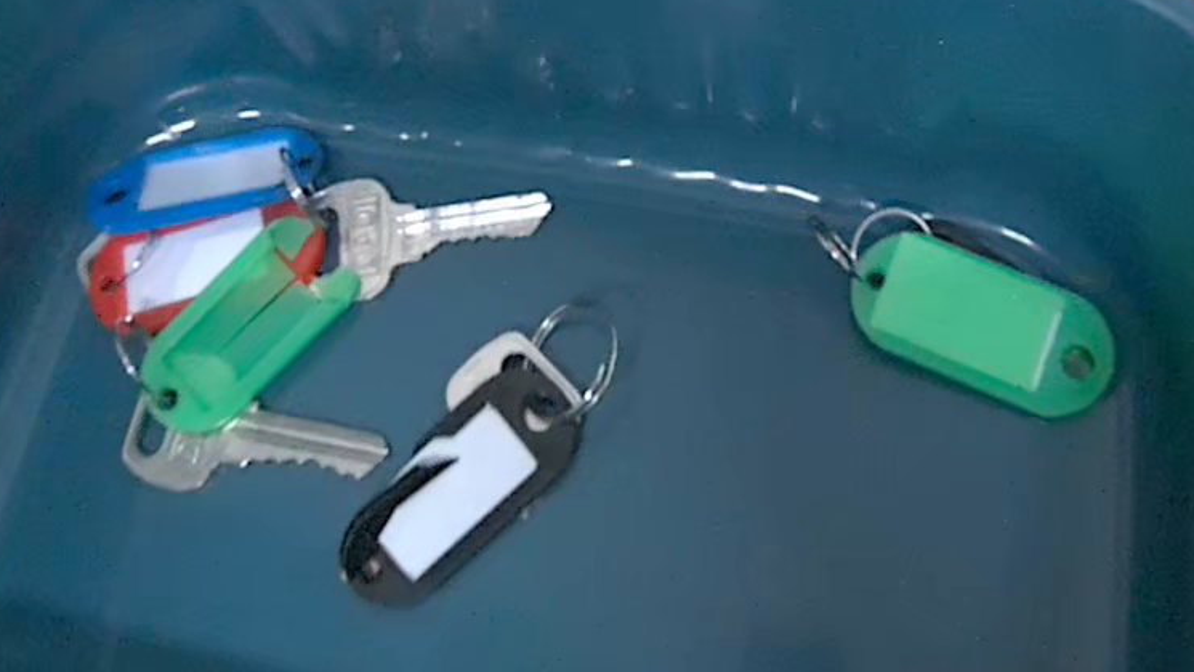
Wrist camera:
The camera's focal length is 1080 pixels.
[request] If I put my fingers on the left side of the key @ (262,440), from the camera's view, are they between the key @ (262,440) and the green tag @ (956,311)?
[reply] no
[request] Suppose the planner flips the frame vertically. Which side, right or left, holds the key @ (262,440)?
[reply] left
